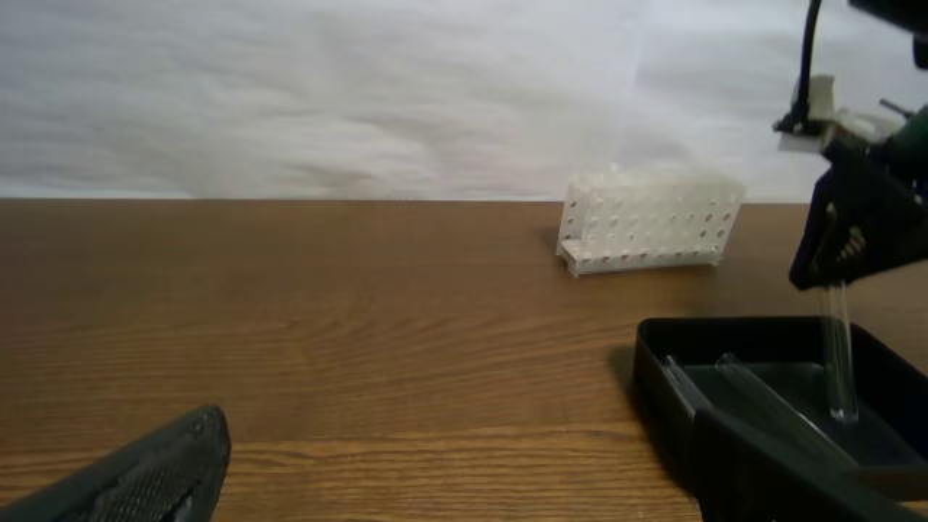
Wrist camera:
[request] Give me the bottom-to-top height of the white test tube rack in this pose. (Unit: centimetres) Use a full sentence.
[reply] In this pose, the height of the white test tube rack is 9.5 cm.
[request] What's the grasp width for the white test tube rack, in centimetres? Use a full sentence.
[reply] The width of the white test tube rack is 10.0 cm.
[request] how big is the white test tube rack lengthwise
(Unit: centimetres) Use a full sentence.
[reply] Lengthwise, the white test tube rack comes in at around 17.8 cm.
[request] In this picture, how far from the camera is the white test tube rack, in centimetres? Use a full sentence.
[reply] The white test tube rack lies at roughly 46.2 cm from the camera.
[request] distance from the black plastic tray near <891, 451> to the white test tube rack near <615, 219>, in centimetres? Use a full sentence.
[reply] The actual distance between the black plastic tray near <891, 451> and the white test tube rack near <615, 219> is close to 26.2 cm.
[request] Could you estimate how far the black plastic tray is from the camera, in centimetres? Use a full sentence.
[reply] In this image, the depth of the black plastic tray is roughly 30.8 cm.
